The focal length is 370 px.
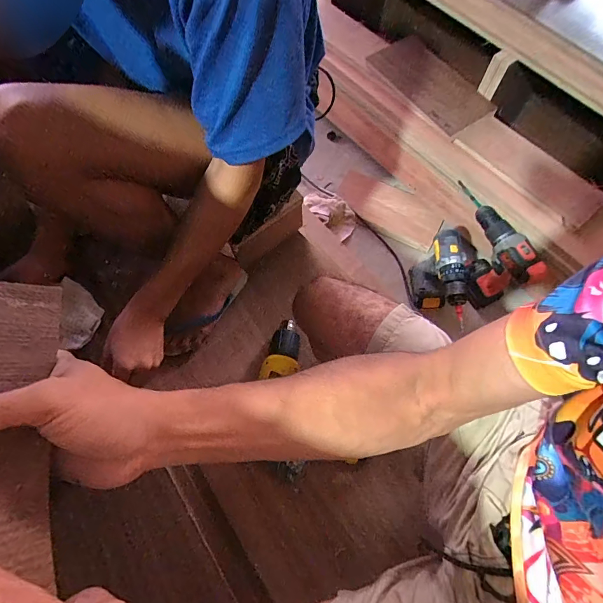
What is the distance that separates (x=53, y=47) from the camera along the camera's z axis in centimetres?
55.1

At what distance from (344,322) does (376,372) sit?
0.753ft

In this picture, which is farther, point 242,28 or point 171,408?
point 242,28

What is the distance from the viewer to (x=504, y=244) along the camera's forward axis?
0.783m

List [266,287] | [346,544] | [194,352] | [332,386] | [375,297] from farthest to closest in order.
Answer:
1. [266,287]
2. [194,352]
3. [346,544]
4. [375,297]
5. [332,386]

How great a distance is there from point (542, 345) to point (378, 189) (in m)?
0.888

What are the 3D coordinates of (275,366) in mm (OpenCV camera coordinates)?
(-50, 124, 704)

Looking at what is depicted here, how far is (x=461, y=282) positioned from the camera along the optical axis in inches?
29.37

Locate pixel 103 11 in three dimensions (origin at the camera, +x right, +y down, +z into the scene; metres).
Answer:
(-0.259, -0.378, 0.483)

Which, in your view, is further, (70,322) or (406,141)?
(406,141)

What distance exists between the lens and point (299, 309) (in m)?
0.635

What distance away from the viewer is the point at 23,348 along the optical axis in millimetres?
239

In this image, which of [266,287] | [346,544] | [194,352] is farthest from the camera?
[266,287]

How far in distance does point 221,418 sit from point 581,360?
24.6cm

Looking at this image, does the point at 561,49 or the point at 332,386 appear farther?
the point at 561,49

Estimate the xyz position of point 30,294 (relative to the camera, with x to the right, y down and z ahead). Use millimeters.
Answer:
(-181, -5, 245)

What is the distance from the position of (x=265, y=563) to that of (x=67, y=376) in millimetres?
587

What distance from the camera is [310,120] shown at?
25.49 inches

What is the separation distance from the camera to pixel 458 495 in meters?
0.448

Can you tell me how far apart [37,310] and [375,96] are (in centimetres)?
93.7

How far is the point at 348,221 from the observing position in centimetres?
104.1

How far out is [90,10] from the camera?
487 mm

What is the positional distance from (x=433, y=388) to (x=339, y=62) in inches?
36.65
